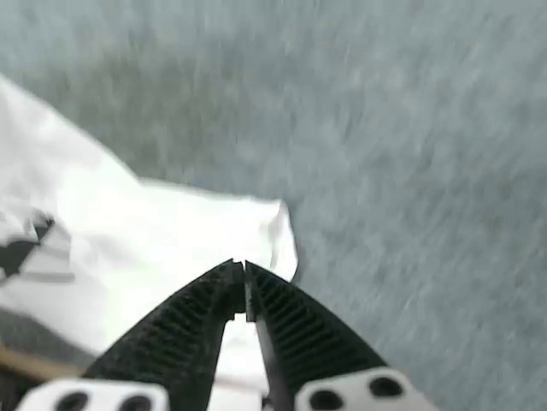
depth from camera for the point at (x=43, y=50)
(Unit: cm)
Roughly 24.8 centimeters.
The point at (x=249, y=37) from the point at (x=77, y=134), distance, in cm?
Estimated: 12.9 centimeters.
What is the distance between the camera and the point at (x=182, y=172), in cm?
Maybe 26.1 centimeters.
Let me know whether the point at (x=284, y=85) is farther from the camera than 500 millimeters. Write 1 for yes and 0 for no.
0
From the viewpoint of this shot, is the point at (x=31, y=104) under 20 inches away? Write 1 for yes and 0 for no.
1
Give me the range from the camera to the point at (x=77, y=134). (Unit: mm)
Depth: 256 millimeters.
